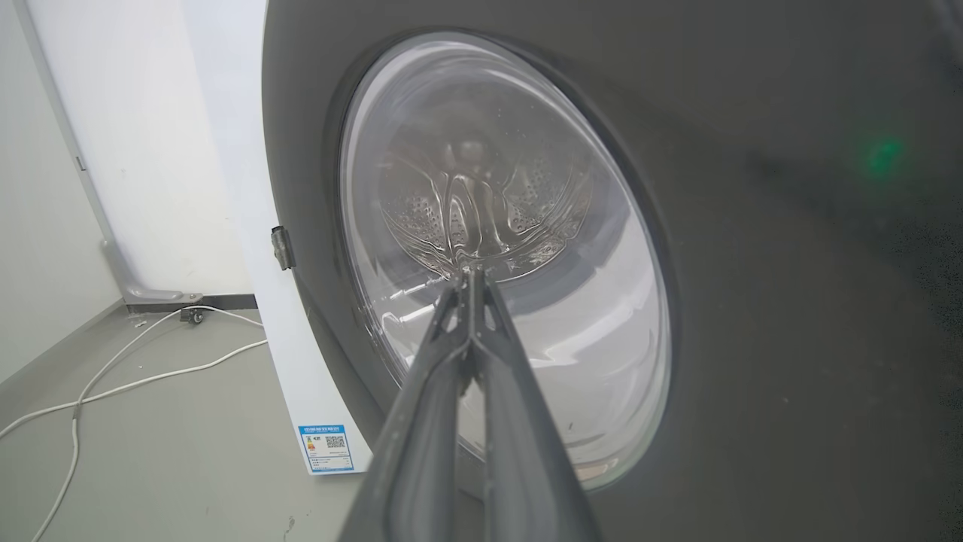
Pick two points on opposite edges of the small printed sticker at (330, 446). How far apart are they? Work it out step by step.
Physical size ~ 6.9 cm
Edges: (306, 452), (347, 443)
Apparent size = sqrt((347 - 306)**2 + (452 - 443)**2) = 42 px
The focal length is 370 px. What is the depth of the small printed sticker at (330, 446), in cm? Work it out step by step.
Depth = focal length * physical size / apparent size = 370 * 6.9 / 42 = 60.8 cm
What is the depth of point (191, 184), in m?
0.96
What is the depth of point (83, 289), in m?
0.93
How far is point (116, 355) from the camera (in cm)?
94.1
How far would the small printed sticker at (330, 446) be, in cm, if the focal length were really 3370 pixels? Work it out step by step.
Depth = focal length * physical size / apparent size = 3370 * 6.9 / 42 = 553.6 cm
